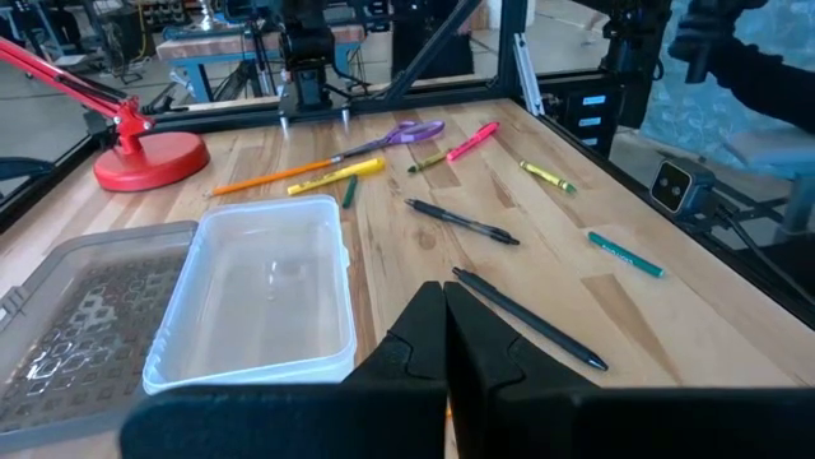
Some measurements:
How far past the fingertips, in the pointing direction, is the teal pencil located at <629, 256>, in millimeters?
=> 248 millimeters
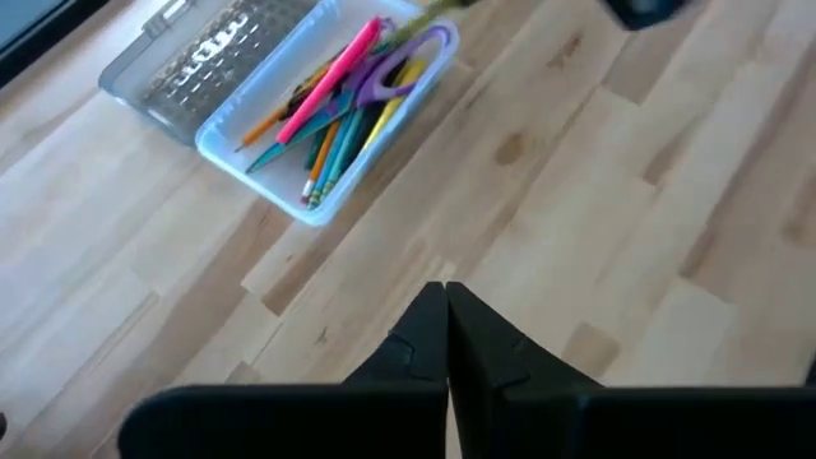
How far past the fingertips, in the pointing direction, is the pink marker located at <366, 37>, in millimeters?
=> 289 millimeters
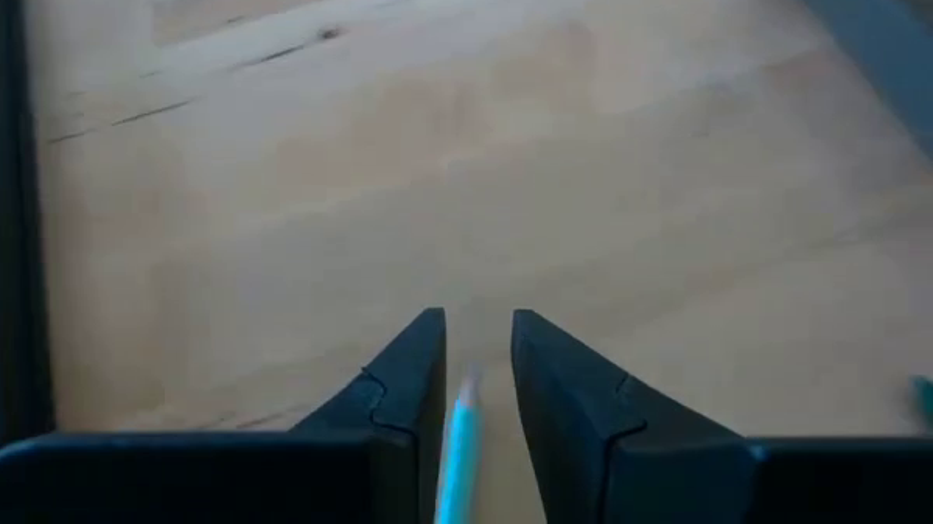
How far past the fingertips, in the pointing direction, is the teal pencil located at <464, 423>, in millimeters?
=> 25 millimeters
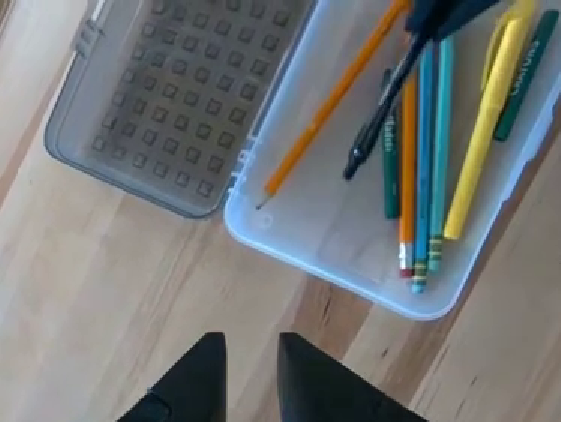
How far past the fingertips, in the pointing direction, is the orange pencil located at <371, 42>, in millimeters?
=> 222 millimeters
